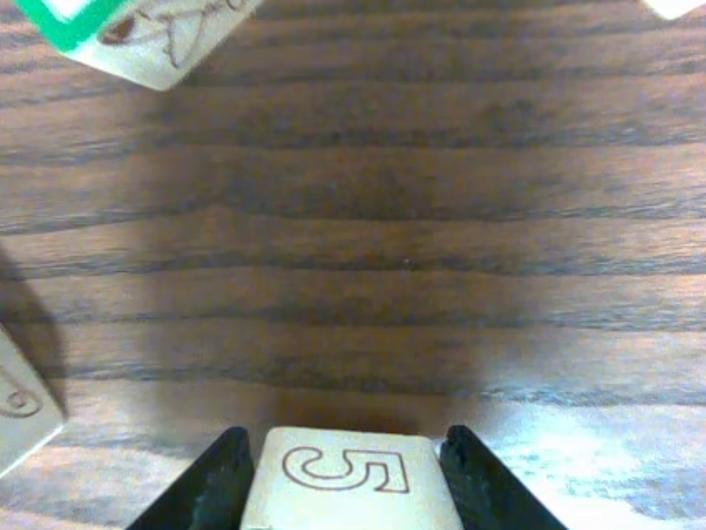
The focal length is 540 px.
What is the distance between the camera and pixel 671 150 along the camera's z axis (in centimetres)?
9.2

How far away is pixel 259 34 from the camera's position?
0.093m

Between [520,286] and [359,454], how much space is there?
0.041 m

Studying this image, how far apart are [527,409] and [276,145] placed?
6.7cm

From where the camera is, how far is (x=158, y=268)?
0.330ft

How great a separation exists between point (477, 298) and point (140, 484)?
7.7cm

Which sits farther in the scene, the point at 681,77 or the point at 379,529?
the point at 681,77

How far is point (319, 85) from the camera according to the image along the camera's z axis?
9.4cm

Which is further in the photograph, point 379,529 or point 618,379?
point 618,379

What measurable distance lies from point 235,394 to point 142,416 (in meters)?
0.020

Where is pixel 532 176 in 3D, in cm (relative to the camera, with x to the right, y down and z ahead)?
(3.1, -1.5, 9.4)

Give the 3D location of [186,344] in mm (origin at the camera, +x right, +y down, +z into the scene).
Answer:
(-32, 15, 103)

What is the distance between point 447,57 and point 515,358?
0.055 metres

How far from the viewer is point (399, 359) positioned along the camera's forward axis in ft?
0.331

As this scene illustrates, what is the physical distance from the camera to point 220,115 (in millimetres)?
95

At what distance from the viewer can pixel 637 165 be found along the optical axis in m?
0.093

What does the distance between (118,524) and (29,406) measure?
32mm

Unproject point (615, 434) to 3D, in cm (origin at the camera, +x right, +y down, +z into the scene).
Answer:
(4.9, 3.2, 10.1)

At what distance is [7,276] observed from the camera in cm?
10.2

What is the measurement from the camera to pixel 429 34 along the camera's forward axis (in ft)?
0.300

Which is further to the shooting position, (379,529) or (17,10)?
(17,10)
